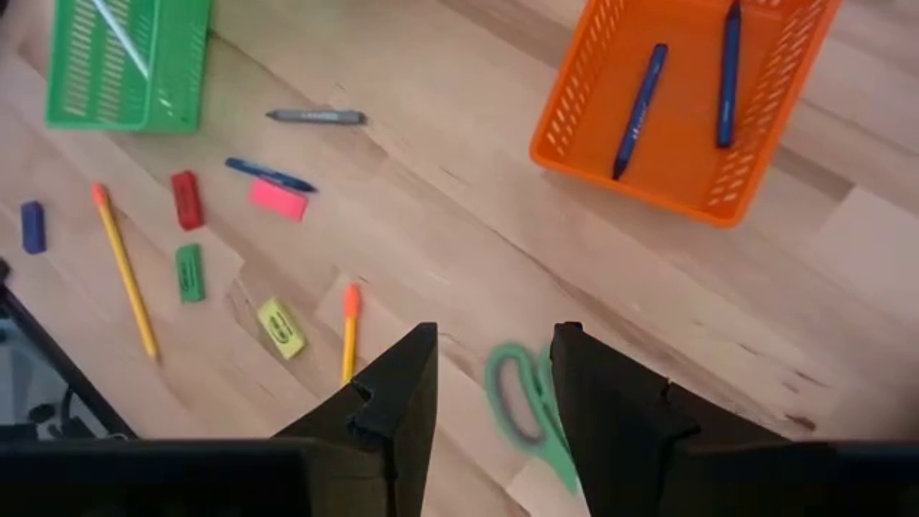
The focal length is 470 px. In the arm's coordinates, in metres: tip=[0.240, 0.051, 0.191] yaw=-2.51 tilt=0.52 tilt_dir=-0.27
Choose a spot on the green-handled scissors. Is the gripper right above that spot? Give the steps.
Green-handled scissors: at (524, 410)
Going straight down, the gripper lands at: (579, 303)
Error right in the picture ~ -0.035 m
Error up in the picture ~ -0.071 m
Picture right, in the arm's axes = (cos(yaw), sin(yaw)) = (cos(-2.51), sin(-2.51)) = (-0.807, -0.590)
Picture up, in the arm's axes = (-sin(yaw), cos(yaw)) = (0.590, -0.807)
Move = error right * picture right + error up * picture up = -0.035 * (-0.807, -0.590) + (-0.071) * (0.590, -0.807) = (-0.014, 0.078) m
New position = tip + move = (0.240, 0.051) + (-0.014, 0.078) = (0.226, 0.129) m
Length of the move = sqrt((-0.014)**2 + 0.078**2) = 0.079 m
Lined up (within 0.02 m)? 0.079 >= 0.02, so no
